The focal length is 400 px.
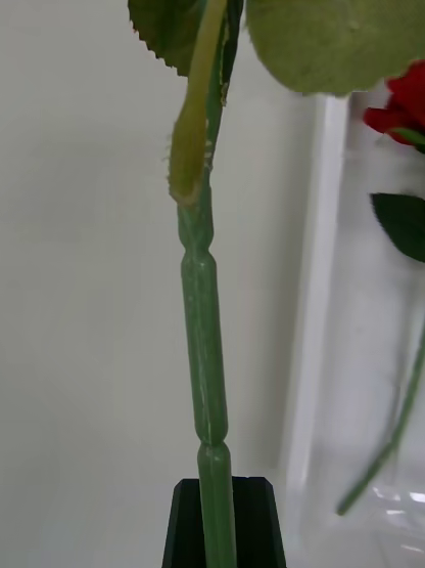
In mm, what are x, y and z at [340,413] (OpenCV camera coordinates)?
(87, 88, 271)

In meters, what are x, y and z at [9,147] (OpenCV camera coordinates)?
(-0.157, -0.105, 0.311)

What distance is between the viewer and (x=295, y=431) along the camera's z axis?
0.279 metres

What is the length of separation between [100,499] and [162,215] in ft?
0.745

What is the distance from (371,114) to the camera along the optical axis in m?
0.238

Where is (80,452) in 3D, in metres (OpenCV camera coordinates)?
(-0.104, 0.133, 0.314)

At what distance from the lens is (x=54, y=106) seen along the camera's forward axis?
303 mm

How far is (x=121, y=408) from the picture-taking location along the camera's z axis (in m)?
0.306

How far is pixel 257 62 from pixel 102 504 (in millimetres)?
347

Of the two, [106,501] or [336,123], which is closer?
[336,123]

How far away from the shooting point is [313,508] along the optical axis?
27.9 centimetres

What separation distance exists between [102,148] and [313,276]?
0.178 metres

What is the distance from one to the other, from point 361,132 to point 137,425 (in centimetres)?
26.0

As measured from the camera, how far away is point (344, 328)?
0.875 ft

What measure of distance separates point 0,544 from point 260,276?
313 millimetres

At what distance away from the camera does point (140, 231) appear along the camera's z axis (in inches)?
11.63

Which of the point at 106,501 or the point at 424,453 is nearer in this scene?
the point at 424,453

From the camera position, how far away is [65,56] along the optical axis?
0.980 feet

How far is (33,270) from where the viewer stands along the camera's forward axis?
31.3cm

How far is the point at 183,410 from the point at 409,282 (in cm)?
18.0
